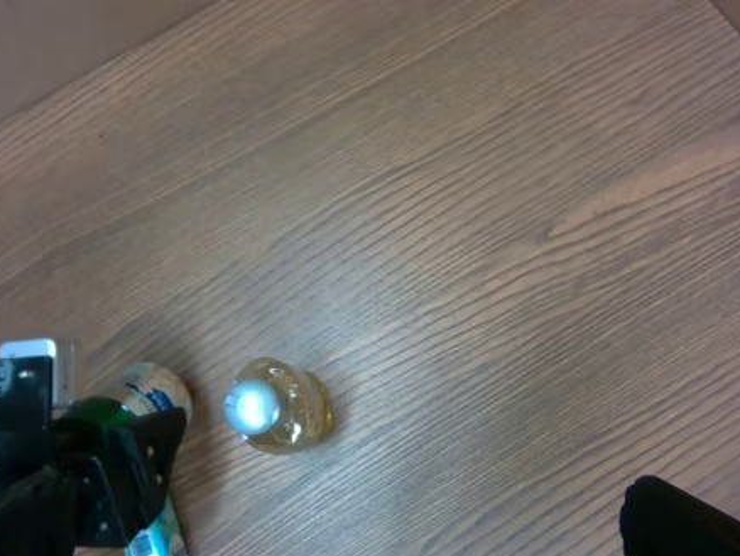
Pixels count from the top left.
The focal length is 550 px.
the bottle at (277, 408) how wide
No need to be exact.
0.06 m
camera to the bottle at (277, 408) distance pls
No need to be exact.
0.37 m
